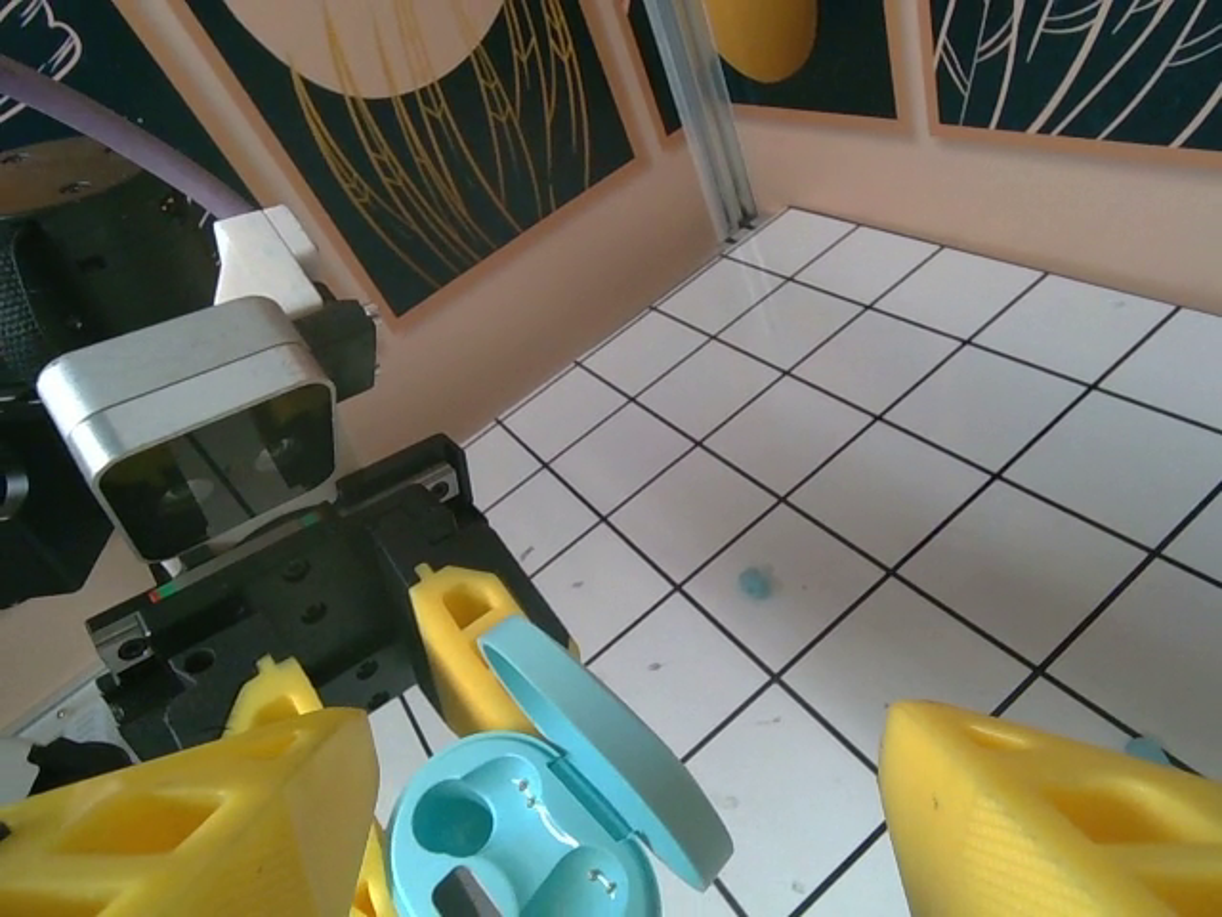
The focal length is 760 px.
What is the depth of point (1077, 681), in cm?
38.8
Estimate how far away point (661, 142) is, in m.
0.815
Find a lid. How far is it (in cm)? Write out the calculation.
Location: (604, 740)
Edge pixels: (499, 627), (722, 866)
Size in the image = √((722 - 499)² + (866 - 627)²) = 327 px
Real size ≈ 5.6 cm
Distance = focal length × real size / size in the image = 760 × 5.6 / 327 = 13.0 cm
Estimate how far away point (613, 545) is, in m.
0.577
